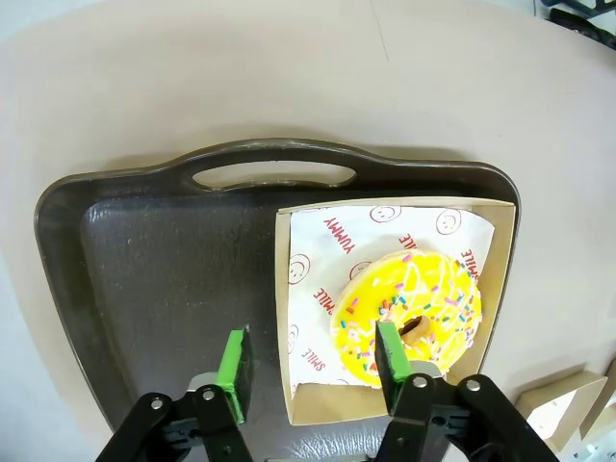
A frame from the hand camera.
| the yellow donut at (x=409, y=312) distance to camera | 18 centimeters |
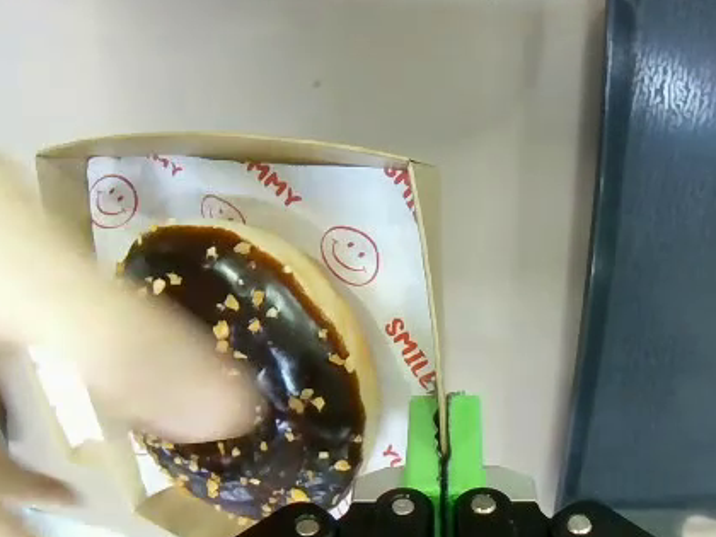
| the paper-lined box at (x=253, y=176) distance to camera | 16 centimeters |
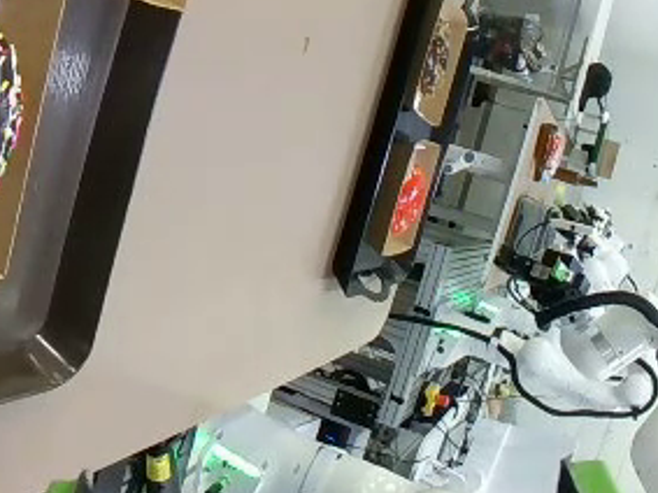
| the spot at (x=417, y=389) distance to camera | 267 centimeters |
